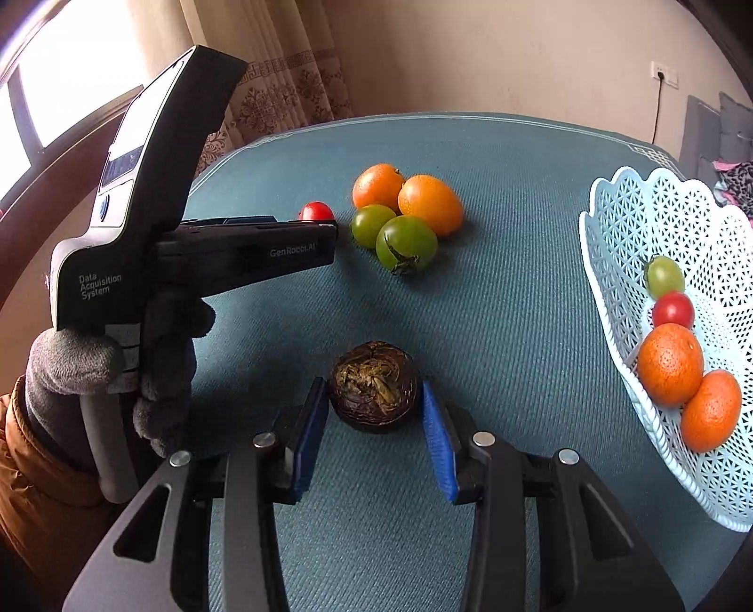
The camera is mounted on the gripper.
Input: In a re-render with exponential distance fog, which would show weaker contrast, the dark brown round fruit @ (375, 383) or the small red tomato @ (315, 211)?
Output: the small red tomato
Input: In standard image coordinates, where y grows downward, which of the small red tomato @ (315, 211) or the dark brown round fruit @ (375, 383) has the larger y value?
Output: the dark brown round fruit
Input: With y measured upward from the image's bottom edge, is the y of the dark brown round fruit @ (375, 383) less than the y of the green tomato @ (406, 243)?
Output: yes
